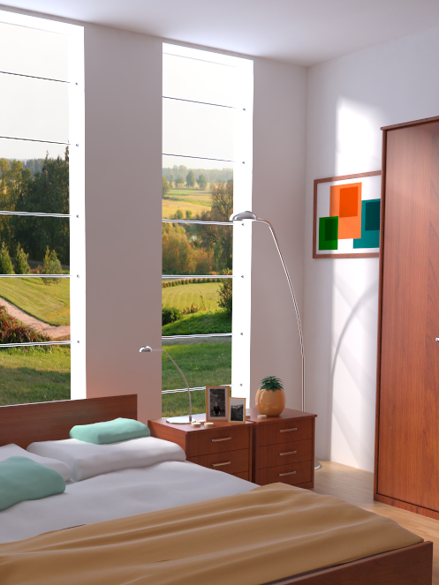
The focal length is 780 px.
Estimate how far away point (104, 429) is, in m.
3.913
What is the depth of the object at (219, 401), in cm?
425.2
